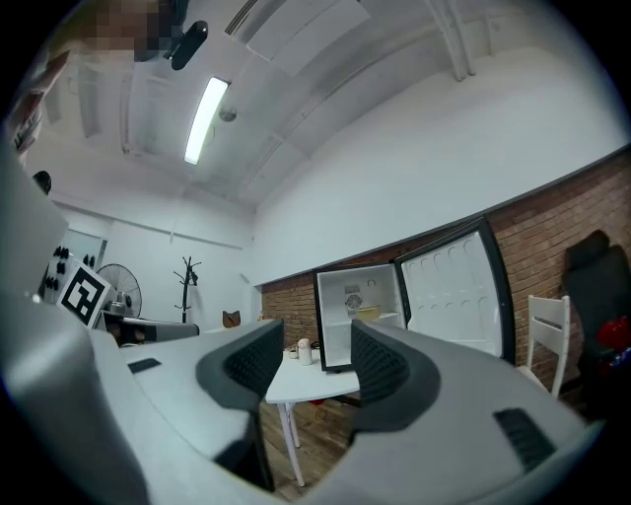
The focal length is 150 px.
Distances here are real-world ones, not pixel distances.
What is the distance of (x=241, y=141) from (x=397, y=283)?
2.46 m

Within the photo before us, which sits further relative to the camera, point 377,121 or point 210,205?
point 210,205

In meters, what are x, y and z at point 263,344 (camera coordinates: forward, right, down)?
(0.074, -0.030, 0.055)

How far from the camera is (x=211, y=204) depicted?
2.38 m

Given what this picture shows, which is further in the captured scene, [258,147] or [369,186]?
[258,147]

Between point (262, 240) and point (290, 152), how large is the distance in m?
1.47

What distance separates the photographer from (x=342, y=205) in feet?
4.69

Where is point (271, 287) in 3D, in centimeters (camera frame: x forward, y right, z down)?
(222.9, -70.1, 59.9)

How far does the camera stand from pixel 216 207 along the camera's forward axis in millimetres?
2434

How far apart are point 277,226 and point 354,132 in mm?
1655

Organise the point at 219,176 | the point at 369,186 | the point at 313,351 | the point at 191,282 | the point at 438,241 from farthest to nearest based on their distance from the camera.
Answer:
the point at 219,176 > the point at 191,282 > the point at 369,186 > the point at 313,351 > the point at 438,241

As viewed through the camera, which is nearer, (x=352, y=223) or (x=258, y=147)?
(x=352, y=223)

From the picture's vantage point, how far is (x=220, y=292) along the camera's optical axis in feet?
6.74

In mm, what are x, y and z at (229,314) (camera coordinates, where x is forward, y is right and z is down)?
(1808, -1220, 909)

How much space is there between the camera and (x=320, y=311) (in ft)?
2.03

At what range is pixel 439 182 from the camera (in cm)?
84.0

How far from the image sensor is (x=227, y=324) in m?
1.75

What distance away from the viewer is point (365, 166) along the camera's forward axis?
130.8 centimetres

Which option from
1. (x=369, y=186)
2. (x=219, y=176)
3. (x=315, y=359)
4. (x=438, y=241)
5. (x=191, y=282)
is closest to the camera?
(x=438, y=241)

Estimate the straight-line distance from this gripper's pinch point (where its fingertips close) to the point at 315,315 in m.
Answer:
1.61

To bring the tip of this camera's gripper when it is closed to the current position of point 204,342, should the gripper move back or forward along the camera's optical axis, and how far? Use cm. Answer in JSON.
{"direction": "back", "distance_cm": 5.3}

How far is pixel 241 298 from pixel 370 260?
2.13 metres

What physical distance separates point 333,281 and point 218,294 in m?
2.07

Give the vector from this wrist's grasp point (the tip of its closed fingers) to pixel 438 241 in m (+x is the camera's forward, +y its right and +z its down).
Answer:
(0.334, 0.440, -0.082)

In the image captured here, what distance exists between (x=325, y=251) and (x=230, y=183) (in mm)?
2280

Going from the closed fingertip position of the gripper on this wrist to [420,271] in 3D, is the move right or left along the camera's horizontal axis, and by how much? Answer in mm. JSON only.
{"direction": "right", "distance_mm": 416}

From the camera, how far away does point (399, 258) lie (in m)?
0.61
